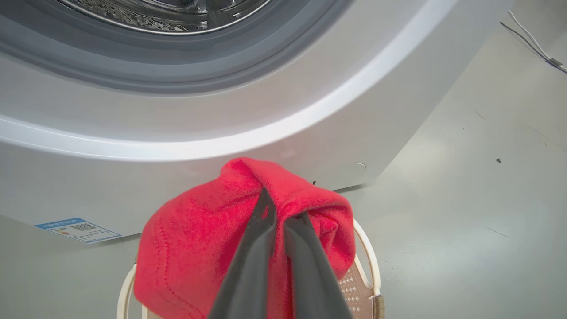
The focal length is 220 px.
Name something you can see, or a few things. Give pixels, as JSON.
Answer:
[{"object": "red clothes", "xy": [191, 248]}]

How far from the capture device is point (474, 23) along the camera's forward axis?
0.19m

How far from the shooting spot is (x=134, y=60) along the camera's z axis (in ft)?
0.63

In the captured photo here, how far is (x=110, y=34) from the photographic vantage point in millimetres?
172

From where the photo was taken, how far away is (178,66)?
0.21 metres

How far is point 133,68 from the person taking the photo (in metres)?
0.20
